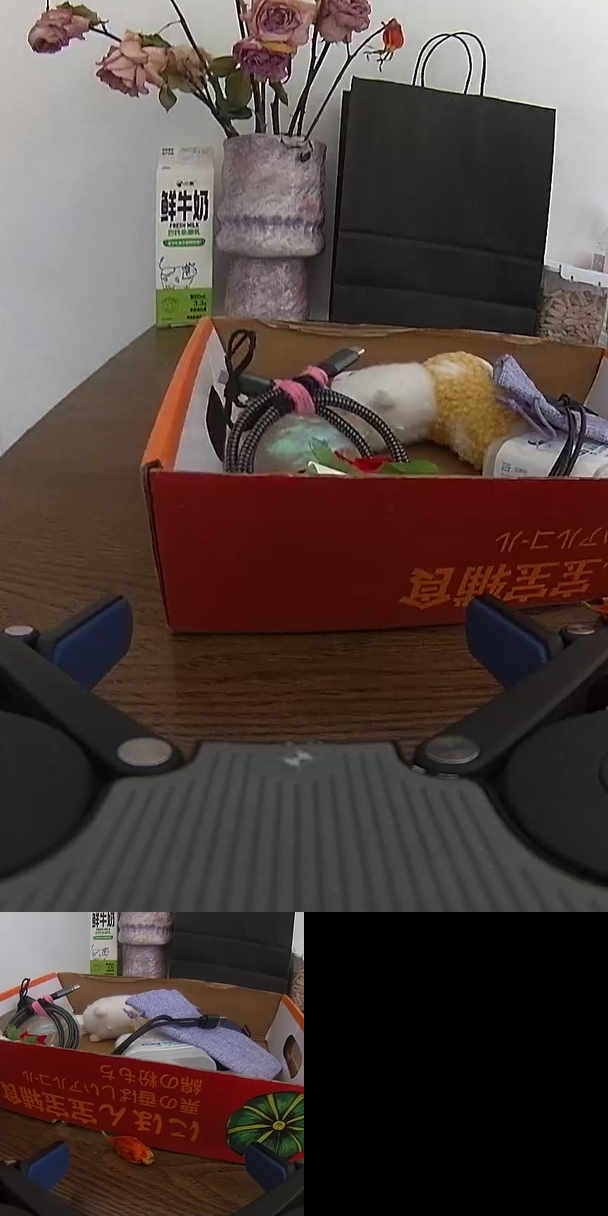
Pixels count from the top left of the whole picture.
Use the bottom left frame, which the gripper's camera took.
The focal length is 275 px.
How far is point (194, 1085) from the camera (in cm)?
14.9
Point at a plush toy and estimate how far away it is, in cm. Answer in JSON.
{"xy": [106, 1019], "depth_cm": 30.7}
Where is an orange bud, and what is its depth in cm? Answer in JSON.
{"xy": [132, 1148], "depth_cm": 17.5}
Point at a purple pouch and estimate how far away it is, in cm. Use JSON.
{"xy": [231, 1049], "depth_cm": 23.0}
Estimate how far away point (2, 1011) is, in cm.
27.0
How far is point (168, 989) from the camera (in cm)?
34.7
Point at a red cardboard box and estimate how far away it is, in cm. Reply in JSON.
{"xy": [143, 1096], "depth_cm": 16.1}
